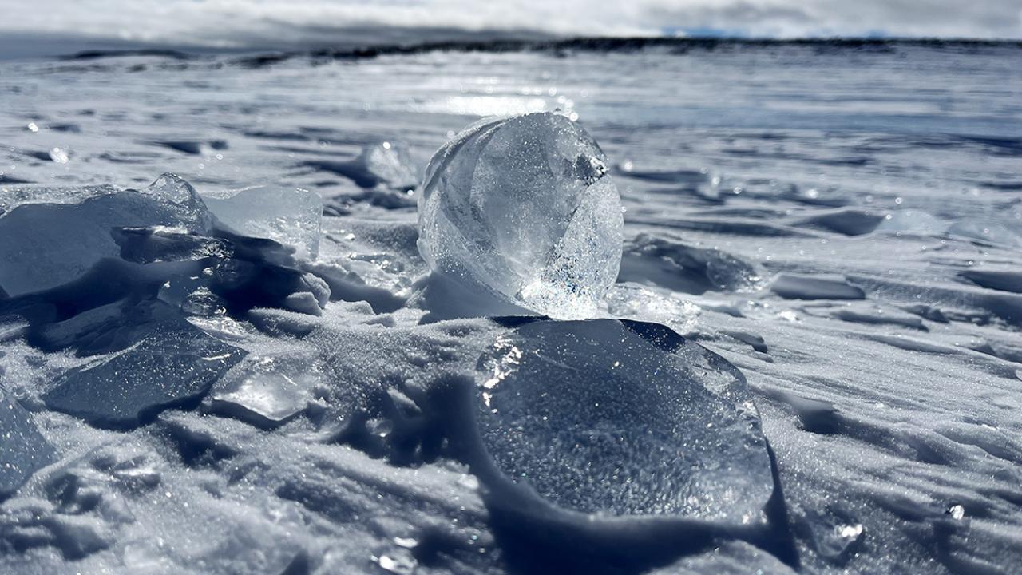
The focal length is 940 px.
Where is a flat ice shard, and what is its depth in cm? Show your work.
Location: (623, 422)
Endpoints: (477, 378), (769, 465)
Size in the image = sqrt((769 - 477)**2 + (465 - 378)**2) = 305 px
Actual size ~ 15.0 cm
Distance from the camera = focal length * actual size / size in the image = 940 * 15.0 / 305 = 46.2 cm
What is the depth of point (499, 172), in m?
0.584
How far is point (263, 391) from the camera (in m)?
0.499
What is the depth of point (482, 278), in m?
0.597
